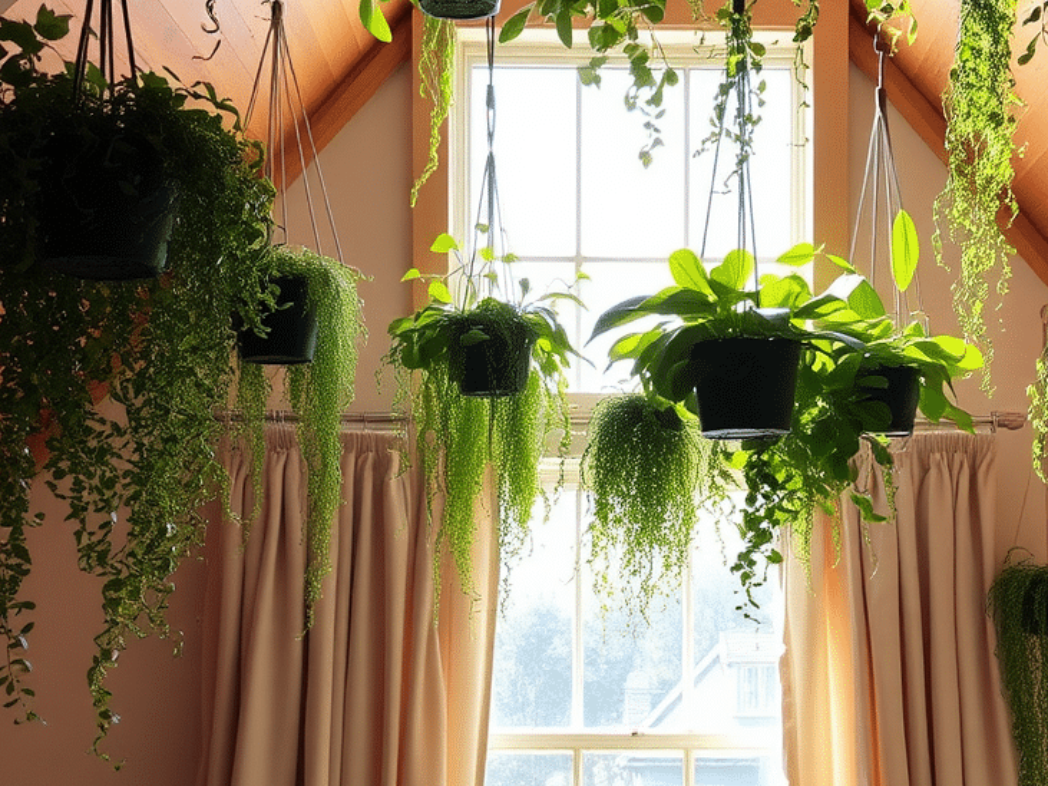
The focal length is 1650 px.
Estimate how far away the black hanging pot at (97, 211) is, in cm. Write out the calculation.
Endpoints: (109, 121), (109, 280)
Actual size ≈ 18.1 cm
Size in the image = 280 - 121 = 159 px
Distance from the camera = focal length · actual size / size in the image = 1650 · 18.1 / 159 = 187.8 cm
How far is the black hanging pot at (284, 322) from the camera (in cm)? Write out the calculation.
Endpoints: (279, 275), (279, 365)
Actual size ≈ 14.9 cm
Size in the image = 365 - 275 = 90 px
Distance from the camera = focal length · actual size / size in the image = 1650 · 14.9 / 90 = 273.2 cm
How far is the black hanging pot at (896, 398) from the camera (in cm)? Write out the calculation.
Endpoints: (892, 365), (892, 438)
Actual size ≈ 12.1 cm
Size in the image = 438 - 365 = 73 px
Distance from the camera = focal length · actual size / size in the image = 1650 · 12.1 / 73 = 273.5 cm
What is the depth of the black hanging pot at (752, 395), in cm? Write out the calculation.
Endpoints: (690, 367), (798, 367)
Actual size ≈ 15.9 cm
Size in the image = 798 - 690 = 108 px
Distance from the camera = focal length · actual size / size in the image = 1650 · 15.9 / 108 = 242.9 cm
